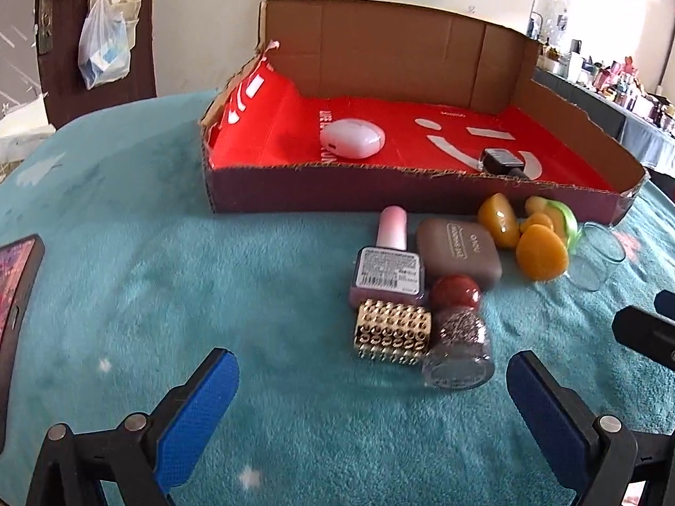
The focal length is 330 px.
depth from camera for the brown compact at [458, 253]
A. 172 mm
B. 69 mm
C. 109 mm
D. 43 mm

A.

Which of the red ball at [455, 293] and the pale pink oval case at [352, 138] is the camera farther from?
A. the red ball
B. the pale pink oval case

B.

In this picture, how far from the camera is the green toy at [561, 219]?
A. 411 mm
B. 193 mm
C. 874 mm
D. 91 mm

B.

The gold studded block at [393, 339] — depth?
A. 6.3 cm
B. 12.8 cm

B.

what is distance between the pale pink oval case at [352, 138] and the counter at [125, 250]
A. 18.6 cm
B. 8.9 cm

A.

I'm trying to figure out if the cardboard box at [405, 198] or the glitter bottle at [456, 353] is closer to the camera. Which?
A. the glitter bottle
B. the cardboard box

A.

